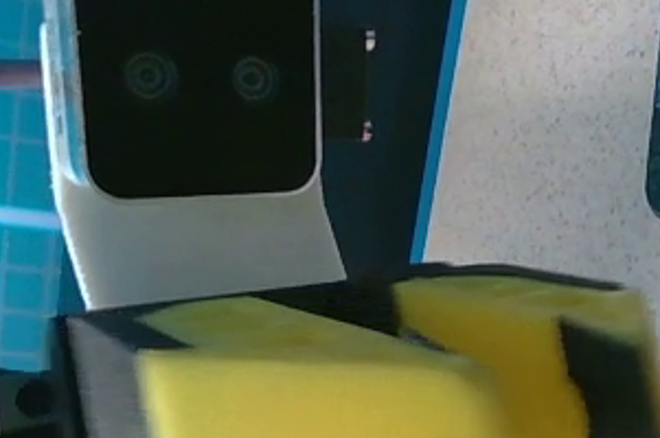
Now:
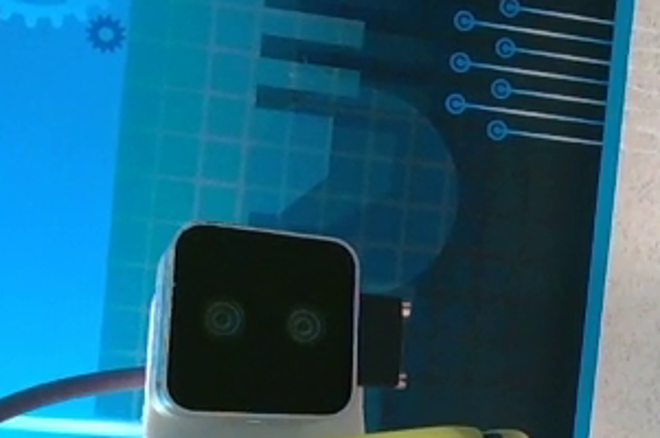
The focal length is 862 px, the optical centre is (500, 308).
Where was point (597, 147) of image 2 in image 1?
out of view
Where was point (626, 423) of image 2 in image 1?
[459, 224]
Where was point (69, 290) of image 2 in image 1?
out of view
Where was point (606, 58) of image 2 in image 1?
out of view
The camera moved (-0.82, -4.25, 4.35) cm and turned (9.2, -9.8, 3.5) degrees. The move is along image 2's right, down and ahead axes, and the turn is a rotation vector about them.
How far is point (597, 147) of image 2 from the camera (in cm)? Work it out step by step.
Same point in image 1: out of view, so can't triangulate
Depth by eye ≈ 78.4 cm
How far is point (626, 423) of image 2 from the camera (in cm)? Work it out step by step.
Same point in image 1: (459, 224)
Lens distortion: small
Without the rotation = (459, 224) rotated by (-9.2, 9.8, -3.5) degrees = (606, 361)
Parallax in y = 361 − 423 = -62 px
Pixels from centre = 361 − 308 = 53 px
Depth = (focal length × move down − pixels from centre × move ahead) ÷ parallax = (862 × (-4.25) − 53 × 4.35) ÷ (-62) = (-3663.5 − 230.55) ÷ (-62) = -3894.05 ÷ (-62) = 62.8 cm
